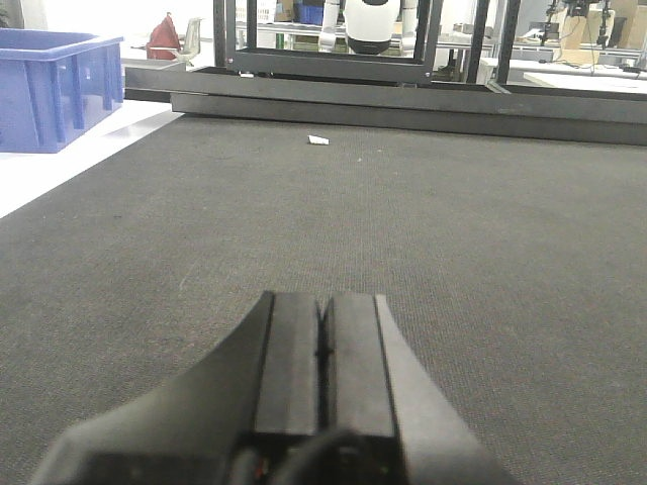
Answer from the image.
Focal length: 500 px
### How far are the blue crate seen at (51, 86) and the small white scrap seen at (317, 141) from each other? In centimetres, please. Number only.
41.9

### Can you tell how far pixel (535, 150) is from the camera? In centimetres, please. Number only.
86.7

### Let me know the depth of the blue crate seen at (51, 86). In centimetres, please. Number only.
76.4

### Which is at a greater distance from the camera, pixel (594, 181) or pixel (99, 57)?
pixel (99, 57)

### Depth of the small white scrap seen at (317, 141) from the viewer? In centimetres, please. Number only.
84.0

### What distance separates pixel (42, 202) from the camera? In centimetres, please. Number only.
55.0

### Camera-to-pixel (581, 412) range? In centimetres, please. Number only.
29.1

